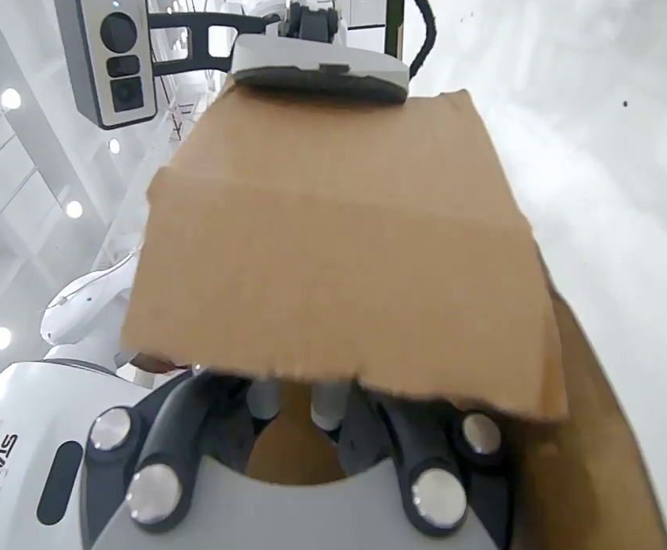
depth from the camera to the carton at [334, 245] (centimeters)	7.5
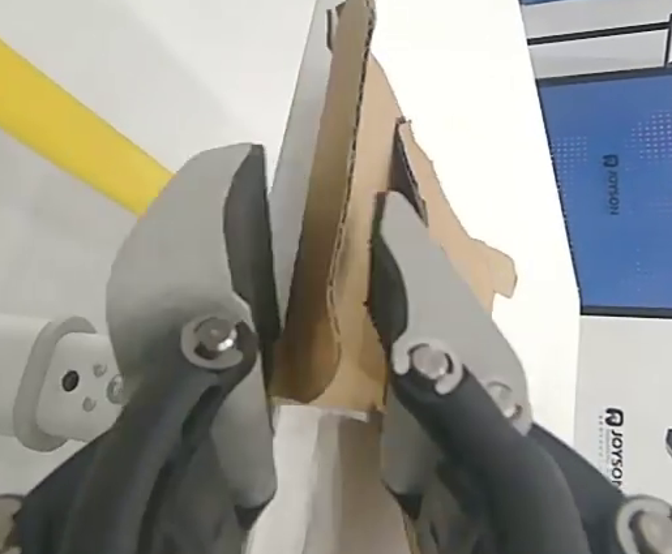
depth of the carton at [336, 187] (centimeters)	12.7
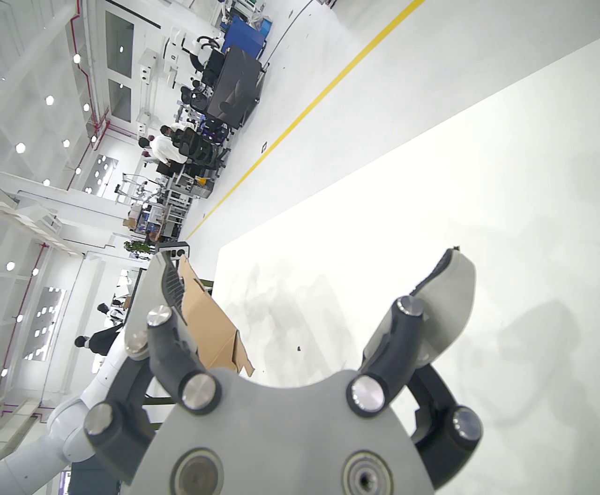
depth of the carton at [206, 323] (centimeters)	31.3
